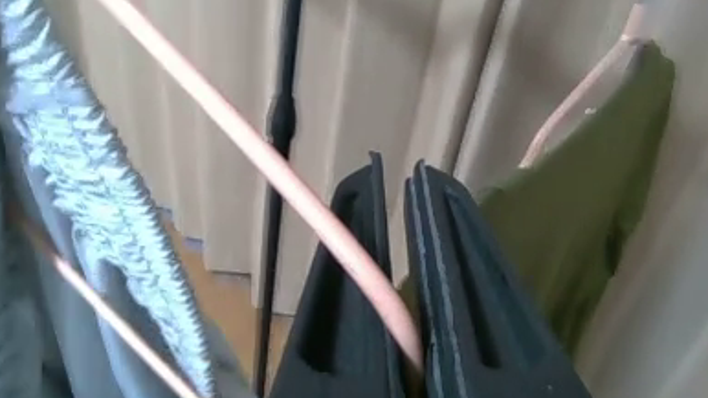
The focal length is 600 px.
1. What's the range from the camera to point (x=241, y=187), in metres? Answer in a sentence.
Point (x=241, y=187) has a depth from the camera of 1.250 meters.
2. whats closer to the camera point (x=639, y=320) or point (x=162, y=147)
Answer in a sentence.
Looking at point (x=639, y=320) and point (x=162, y=147), what sits nearer the lens is point (x=639, y=320).
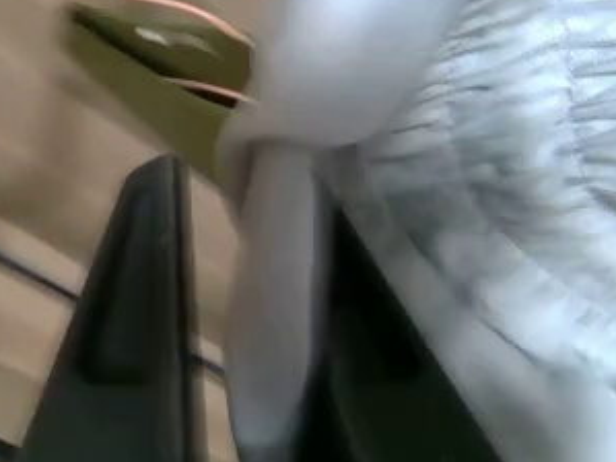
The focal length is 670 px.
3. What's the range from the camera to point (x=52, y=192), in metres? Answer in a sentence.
Point (x=52, y=192) has a depth from the camera of 0.747 meters.
